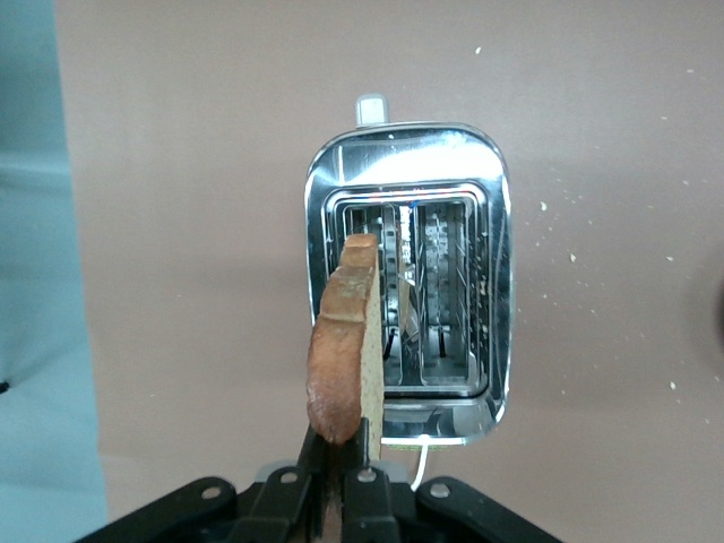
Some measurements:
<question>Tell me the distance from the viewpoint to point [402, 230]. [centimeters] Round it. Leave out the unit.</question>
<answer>32</answer>
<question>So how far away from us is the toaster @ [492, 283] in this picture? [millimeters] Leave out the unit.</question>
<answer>319</answer>
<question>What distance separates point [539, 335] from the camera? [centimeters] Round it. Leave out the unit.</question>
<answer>50</answer>
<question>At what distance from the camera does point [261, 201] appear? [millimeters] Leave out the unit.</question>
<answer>514</answer>
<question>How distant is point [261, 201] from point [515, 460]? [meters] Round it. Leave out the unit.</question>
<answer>0.44</answer>
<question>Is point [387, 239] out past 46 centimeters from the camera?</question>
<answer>no</answer>
